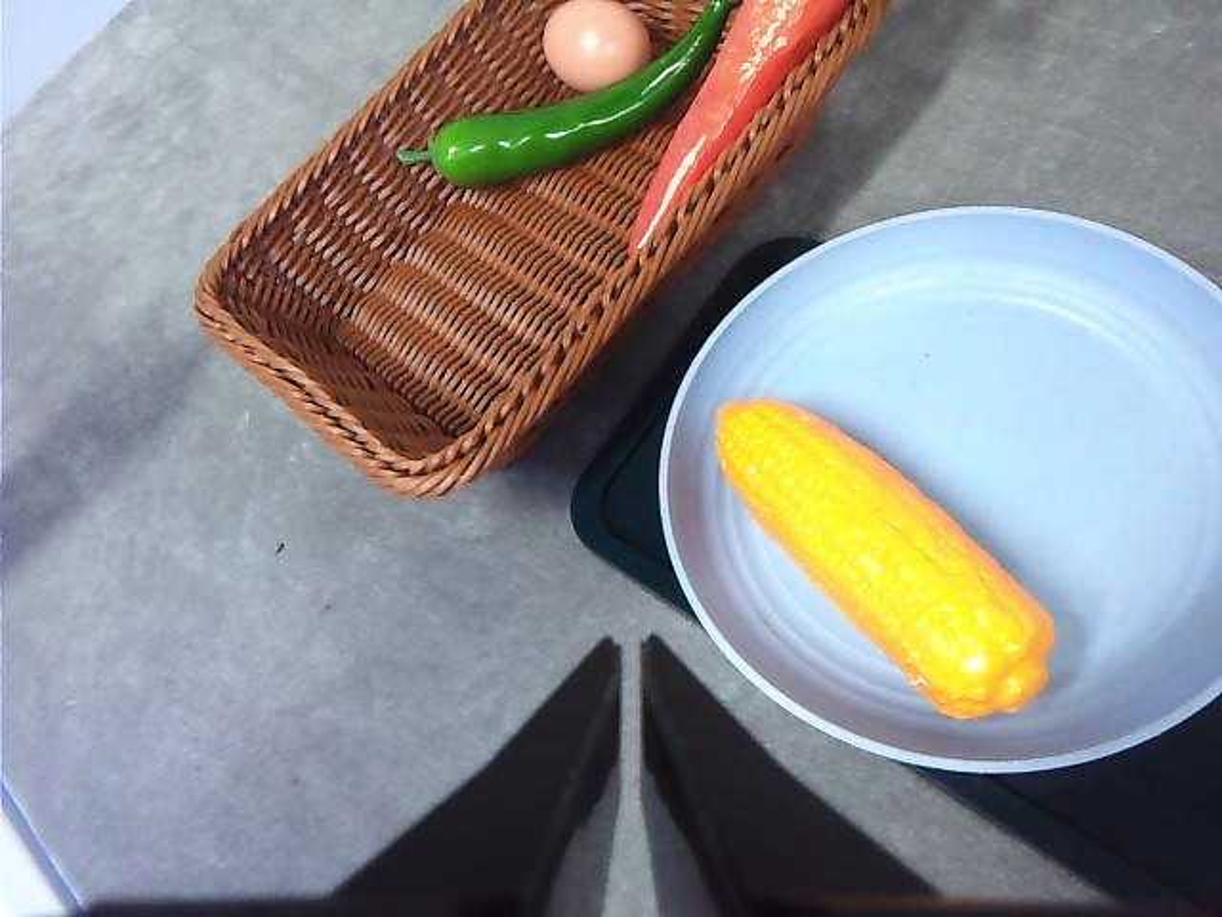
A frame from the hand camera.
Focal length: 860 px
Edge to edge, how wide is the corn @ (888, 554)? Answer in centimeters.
~4.4 centimeters
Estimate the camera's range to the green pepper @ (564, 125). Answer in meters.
~0.402 meters
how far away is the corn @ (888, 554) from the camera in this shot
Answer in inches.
~10.1 inches
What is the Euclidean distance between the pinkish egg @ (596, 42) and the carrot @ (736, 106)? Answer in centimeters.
~10.6 centimeters
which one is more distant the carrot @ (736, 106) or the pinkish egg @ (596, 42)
The pinkish egg
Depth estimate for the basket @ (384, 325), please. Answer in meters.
~0.410 meters
